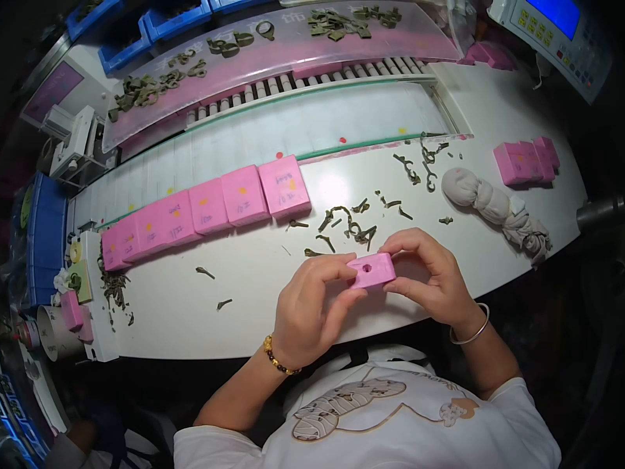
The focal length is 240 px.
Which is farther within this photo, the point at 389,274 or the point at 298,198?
the point at 298,198

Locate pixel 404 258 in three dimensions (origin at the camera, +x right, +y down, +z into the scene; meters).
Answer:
(0.117, 0.030, 0.288)

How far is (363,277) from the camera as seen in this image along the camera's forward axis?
241 millimetres

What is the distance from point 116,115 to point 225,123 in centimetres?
20.0

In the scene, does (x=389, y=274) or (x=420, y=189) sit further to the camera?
(x=420, y=189)

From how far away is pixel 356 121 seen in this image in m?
0.334

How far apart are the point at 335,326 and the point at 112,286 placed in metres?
0.405

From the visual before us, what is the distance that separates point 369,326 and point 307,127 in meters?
0.297

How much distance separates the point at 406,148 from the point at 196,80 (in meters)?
0.330

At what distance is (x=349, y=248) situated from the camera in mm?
317

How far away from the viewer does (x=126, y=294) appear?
1.078ft

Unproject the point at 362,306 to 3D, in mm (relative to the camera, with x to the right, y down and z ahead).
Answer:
(67, 95, 304)

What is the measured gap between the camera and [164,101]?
0.860ft

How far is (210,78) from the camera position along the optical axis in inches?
10.24

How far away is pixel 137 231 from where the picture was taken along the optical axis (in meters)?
0.306

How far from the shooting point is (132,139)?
14.35 inches

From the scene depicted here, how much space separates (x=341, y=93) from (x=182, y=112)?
0.970 ft

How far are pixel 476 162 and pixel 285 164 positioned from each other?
0.317 metres

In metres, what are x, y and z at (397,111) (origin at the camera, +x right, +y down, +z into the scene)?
(0.140, -0.196, 0.333)

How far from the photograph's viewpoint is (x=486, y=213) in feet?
0.940
